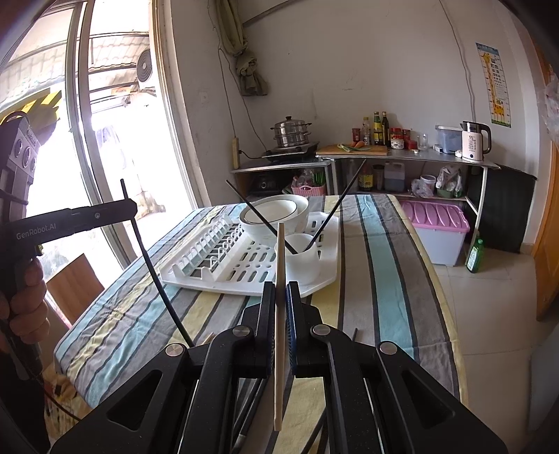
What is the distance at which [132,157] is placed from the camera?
234.4 cm

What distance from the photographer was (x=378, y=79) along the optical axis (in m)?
1.152

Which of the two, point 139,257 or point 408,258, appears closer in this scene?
point 408,258

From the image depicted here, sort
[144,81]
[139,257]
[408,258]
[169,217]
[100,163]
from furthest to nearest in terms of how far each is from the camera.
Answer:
1. [169,217]
2. [144,81]
3. [100,163]
4. [139,257]
5. [408,258]

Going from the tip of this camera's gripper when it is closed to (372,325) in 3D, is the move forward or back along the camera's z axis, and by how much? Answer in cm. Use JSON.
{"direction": "forward", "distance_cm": 12.8}

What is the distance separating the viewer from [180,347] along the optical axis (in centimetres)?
6.6

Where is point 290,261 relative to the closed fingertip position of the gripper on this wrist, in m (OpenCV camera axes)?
(0.018, 0.003, 0.193)

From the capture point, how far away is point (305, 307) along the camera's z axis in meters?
0.097

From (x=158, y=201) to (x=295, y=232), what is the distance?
330.7 centimetres

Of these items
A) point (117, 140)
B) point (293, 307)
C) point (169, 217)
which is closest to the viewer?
point (293, 307)

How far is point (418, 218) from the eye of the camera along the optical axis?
1169 mm

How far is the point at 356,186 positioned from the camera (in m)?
1.525

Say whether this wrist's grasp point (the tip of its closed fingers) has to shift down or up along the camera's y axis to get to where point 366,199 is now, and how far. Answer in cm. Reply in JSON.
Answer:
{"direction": "up", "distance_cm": 14.2}

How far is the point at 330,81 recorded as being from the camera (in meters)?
1.322

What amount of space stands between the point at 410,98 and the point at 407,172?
0.584m

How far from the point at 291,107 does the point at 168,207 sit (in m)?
2.327

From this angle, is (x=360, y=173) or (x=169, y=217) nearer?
(x=360, y=173)

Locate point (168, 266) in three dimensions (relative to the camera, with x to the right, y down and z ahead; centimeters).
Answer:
(-25.8, 7.7, 46.1)

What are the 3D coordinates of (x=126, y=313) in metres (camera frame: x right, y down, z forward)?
(-0.320, 0.167, 0.349)

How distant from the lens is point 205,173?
1.341 meters

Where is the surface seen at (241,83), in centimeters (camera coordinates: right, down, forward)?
(-30.4, -127.4, 147.6)

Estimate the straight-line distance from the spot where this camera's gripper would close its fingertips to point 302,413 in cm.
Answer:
16.6

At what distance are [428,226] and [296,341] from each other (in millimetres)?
1348

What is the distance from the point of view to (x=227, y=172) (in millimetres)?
1504

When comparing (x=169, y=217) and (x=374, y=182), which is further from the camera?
(x=169, y=217)

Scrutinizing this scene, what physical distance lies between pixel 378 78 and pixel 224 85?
1157 millimetres
